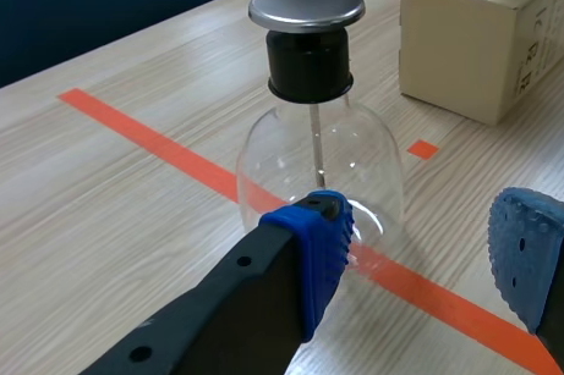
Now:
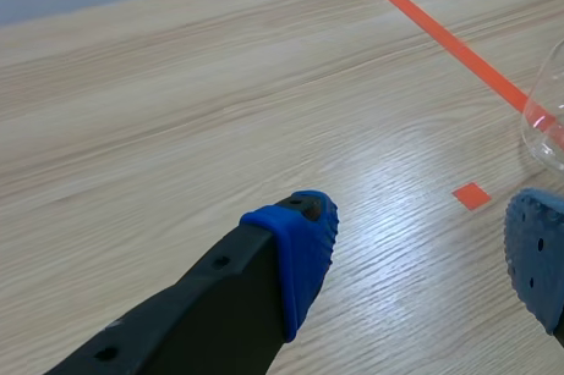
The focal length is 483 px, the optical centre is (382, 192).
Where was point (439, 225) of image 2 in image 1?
out of view
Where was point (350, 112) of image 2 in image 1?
[30, 291]
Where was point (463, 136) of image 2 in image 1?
[187, 272]
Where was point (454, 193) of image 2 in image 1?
hidden
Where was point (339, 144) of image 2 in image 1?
[9, 347]
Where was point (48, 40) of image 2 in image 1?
out of view
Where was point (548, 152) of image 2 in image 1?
hidden
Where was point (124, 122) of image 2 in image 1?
out of view
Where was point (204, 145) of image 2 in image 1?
out of view
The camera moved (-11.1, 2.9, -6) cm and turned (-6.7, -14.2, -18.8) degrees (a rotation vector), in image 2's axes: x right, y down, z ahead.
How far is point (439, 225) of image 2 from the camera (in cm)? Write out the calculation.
In image 1: out of view, so can't triangulate
Depth ≈ 31.8 cm
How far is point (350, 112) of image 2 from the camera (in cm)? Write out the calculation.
In image 1: (30, 291)
Lens distortion: too large to triangulate
Depth ≈ 38.8 cm
